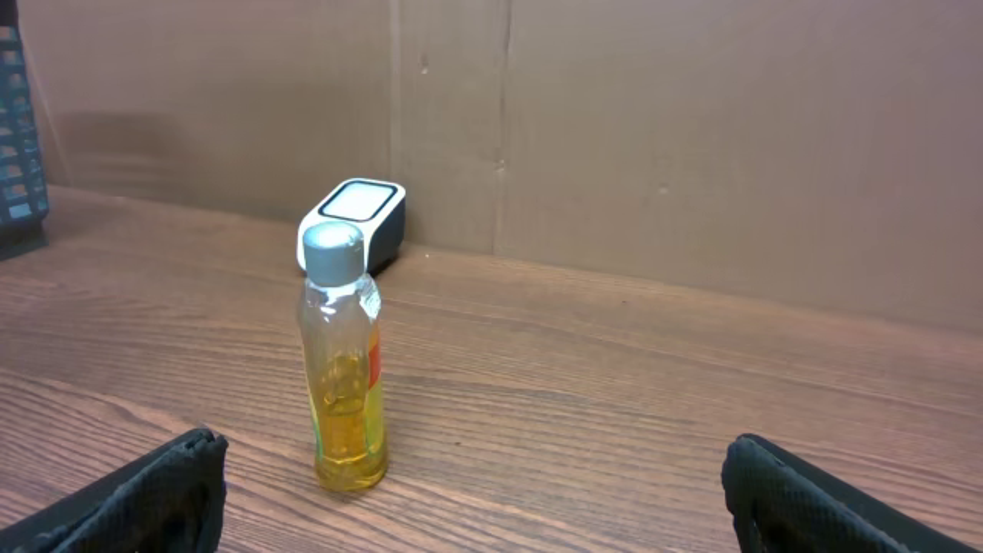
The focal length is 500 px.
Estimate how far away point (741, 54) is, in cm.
50.1
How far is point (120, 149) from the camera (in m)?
0.778
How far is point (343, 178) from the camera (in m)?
0.683
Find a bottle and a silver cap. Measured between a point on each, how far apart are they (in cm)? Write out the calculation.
Bottle: pixel (340, 298), depth: about 26.3 cm
Silver cap: pixel (332, 238), depth: about 25.4 cm
Difference in the image plane: about 3.1 cm
Depth difference = 26.3 - 25.4 = 0.9 cm
Straight-line distance = sqrt(difference in the image plane^2 + depth difference^2) = sqrt(3.1^2 + 0.9^2) = 3.2 cm
